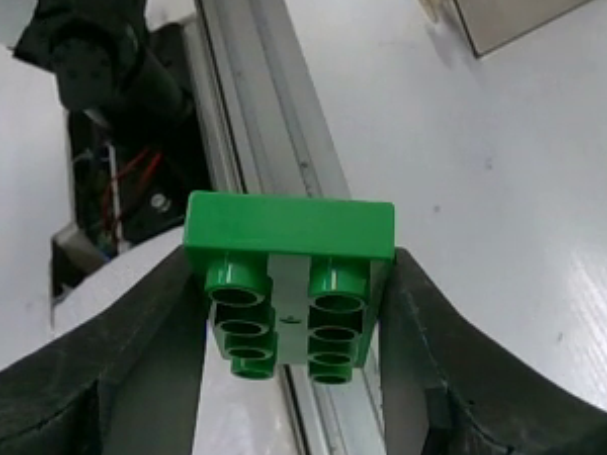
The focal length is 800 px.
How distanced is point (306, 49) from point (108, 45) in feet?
0.505

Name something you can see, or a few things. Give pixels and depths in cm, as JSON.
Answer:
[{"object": "table", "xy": [569, 152], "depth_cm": 43.8}, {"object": "green brick", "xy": [290, 261], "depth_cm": 12.4}]

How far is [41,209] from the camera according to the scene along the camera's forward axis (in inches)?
23.64

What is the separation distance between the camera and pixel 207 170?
1.773 feet

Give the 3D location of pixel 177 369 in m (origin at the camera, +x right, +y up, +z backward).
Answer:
(-0.018, -0.020, -0.118)

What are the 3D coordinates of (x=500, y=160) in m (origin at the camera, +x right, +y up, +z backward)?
(0.114, 0.039, -0.455)

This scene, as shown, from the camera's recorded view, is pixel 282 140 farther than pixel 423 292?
Yes

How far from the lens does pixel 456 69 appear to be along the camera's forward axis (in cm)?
50.3

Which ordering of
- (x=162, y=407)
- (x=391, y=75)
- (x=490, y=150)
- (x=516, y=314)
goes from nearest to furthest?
(x=162, y=407) → (x=516, y=314) → (x=490, y=150) → (x=391, y=75)

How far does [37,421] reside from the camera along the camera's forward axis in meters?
0.071

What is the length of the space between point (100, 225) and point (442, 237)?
9.86 inches

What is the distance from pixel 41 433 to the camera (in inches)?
2.65

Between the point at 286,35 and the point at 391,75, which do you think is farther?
the point at 286,35

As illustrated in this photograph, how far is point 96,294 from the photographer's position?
52.7cm

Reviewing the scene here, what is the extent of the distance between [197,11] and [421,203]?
0.942 feet

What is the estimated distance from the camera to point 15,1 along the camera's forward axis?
452 mm

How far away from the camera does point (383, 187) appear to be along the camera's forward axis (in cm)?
48.0
